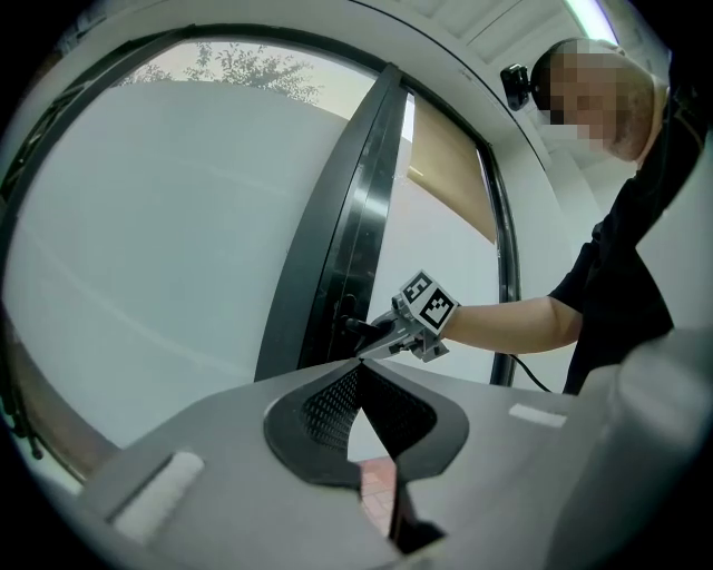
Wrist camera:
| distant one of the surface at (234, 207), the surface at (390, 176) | the surface at (390, 176) |
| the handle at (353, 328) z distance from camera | 29.5 cm |
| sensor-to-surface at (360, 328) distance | 29.7 cm |
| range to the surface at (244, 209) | 27.4 cm |
